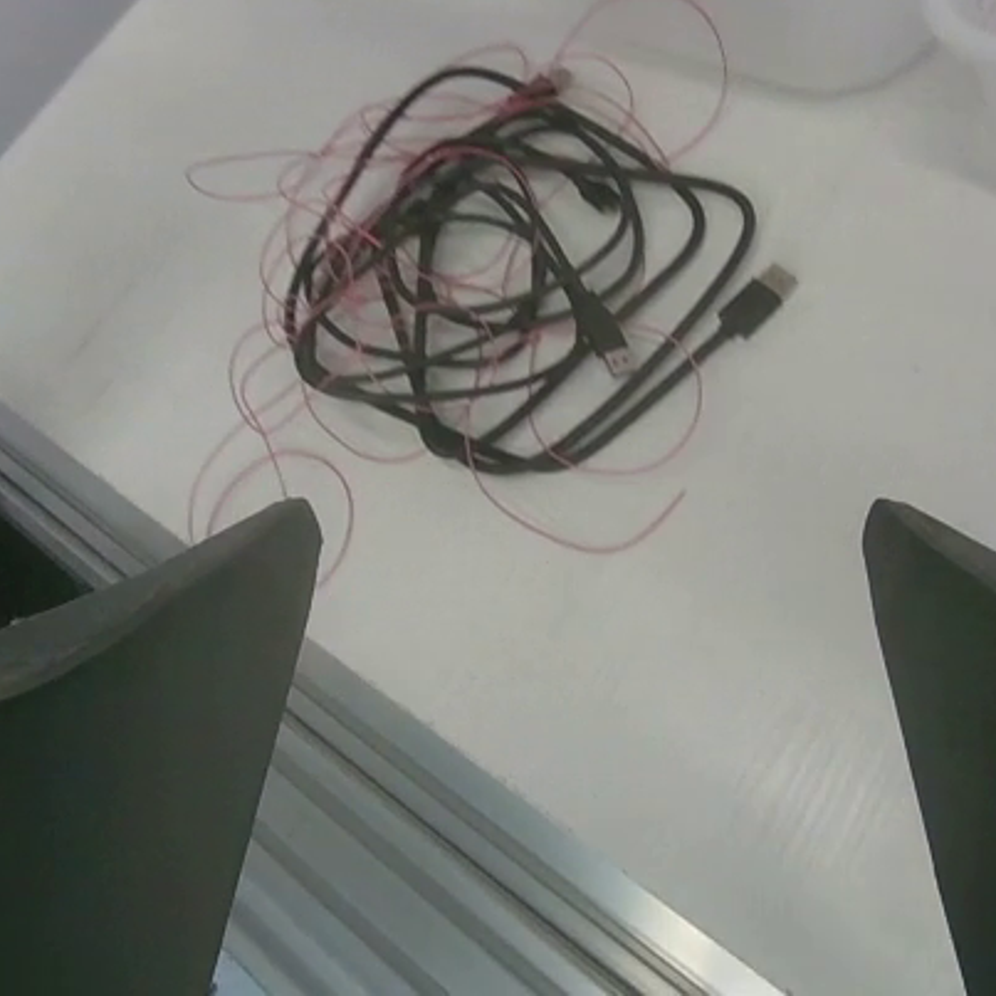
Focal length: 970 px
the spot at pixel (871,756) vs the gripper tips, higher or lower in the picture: lower
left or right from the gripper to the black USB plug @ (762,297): right
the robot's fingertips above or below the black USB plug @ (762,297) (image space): below
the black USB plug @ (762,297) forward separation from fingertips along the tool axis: 272 millimetres
